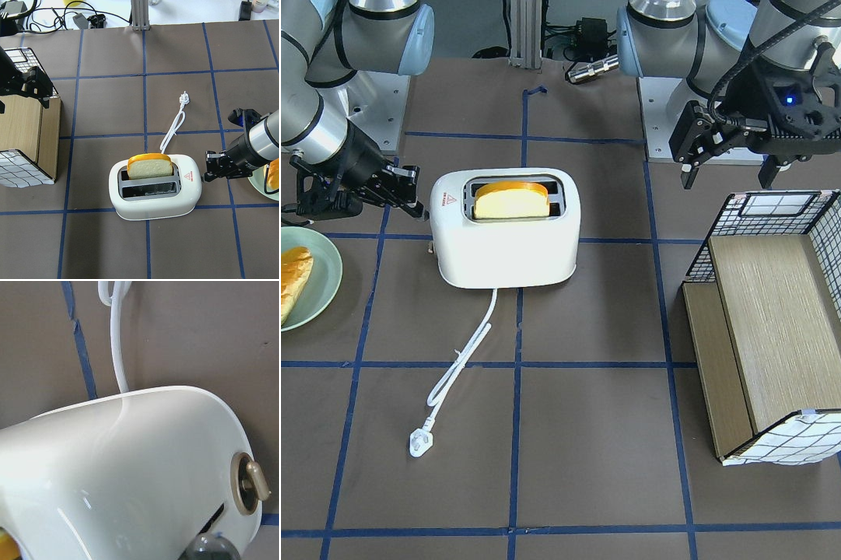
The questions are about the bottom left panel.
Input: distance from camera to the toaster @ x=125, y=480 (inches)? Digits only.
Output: 6.3
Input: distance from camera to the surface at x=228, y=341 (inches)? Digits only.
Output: 10.0
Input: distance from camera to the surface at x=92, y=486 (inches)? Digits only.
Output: 6.0
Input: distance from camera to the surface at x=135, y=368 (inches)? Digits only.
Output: 11.8
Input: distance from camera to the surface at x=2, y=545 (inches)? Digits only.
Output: 6.7
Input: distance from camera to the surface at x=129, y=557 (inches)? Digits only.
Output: 5.7
